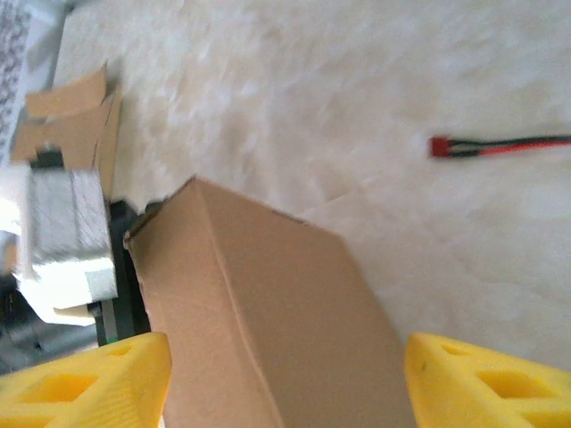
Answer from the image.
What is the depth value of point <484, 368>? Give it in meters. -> 0.071 meters
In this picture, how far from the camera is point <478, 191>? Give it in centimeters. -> 21.8 centimeters
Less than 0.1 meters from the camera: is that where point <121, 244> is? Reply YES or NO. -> NO
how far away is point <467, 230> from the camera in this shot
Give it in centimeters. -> 21.9 centimeters
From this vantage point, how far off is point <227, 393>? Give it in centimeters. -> 11.9 centimeters
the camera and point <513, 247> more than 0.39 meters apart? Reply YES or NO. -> NO
